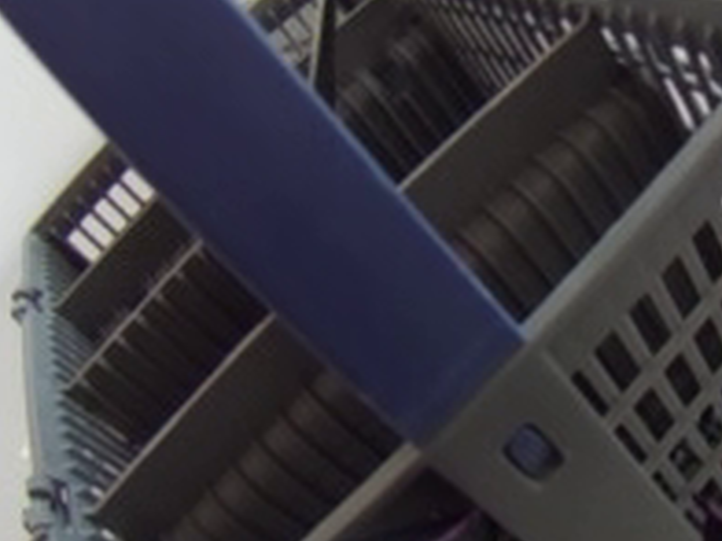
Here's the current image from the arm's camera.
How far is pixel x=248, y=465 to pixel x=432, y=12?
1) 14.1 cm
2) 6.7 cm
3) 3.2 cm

1

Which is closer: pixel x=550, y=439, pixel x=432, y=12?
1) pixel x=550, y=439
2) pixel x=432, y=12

1

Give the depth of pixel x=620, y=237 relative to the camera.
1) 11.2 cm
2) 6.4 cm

1

